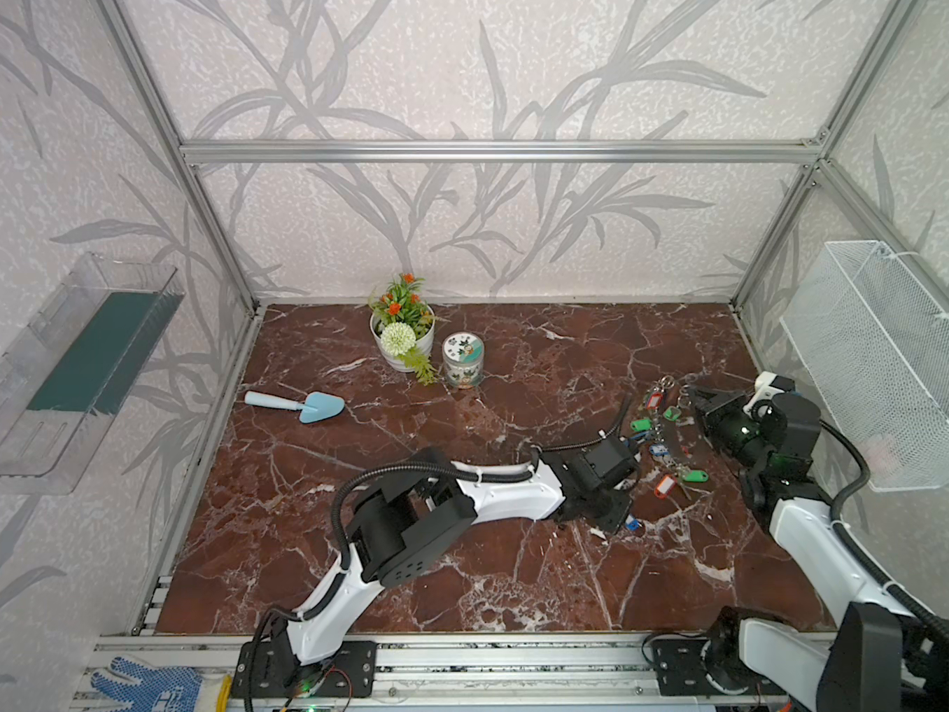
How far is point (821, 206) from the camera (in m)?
1.011
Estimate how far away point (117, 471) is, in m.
0.832
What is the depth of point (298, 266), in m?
1.208
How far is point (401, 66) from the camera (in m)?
0.880
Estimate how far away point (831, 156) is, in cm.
96.4
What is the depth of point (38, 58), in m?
0.682
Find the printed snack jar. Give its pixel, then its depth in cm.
(462, 352), 103.4 cm
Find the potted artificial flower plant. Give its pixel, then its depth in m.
(403, 319), 1.006 m
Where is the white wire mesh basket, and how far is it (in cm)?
(917, 399), 64.1 cm
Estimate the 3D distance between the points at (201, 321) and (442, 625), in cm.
77.8
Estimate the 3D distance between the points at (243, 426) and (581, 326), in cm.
75.9
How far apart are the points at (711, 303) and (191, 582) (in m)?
1.225
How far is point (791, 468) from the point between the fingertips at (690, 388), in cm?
22.4
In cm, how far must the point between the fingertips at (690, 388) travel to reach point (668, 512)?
23.2
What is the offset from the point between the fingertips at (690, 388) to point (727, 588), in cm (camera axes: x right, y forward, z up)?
4.7, -3.0, -32.0
